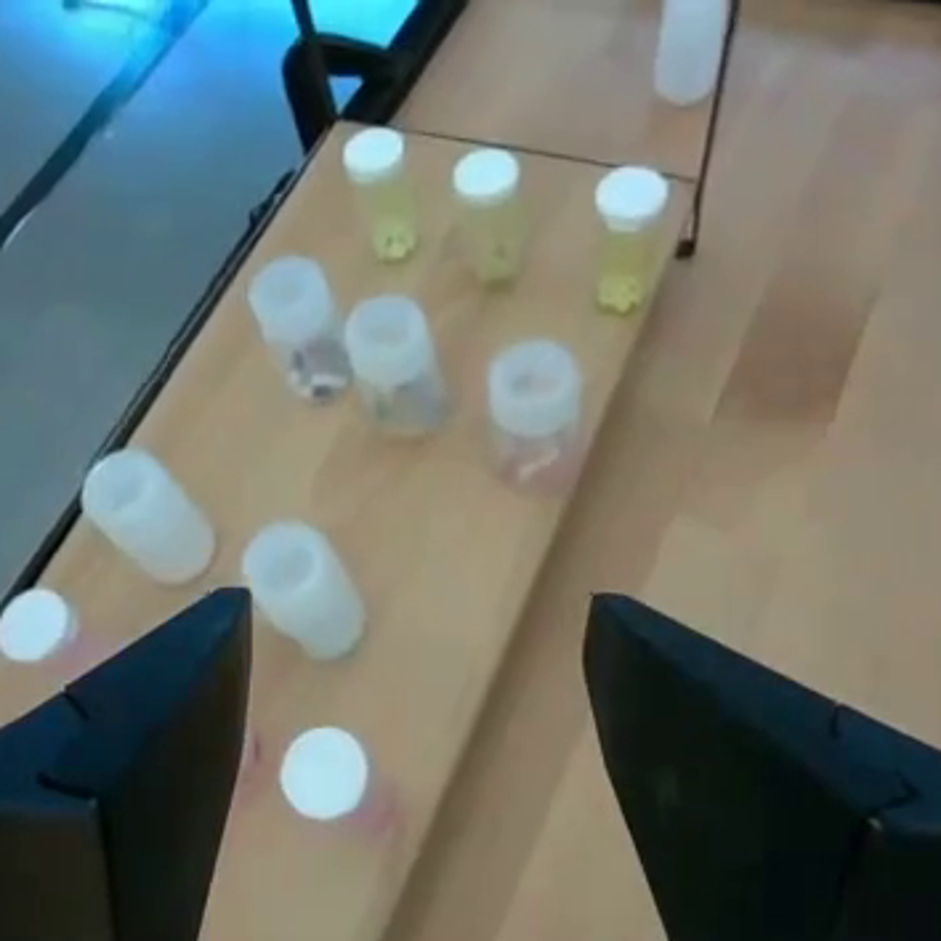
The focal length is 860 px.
Prompt: Taking error as where the robot ended minus where it should be, in image x increasing rightward: if it should be at the white bottle at (139, 506) but ended at the small translucent bottle at (386, 336), is the error positive or negative?
Response: positive

Prompt: Reading the image from its top edge downward, does the white bottle at (139, 506) come after the small translucent bottle at (386, 336)?
Response: yes

Prompt: If a tool must reach the small translucent bottle at (386, 336) from the side not facing the white bottle at (139, 506), is that right or left, from the camera's view?
Response: right

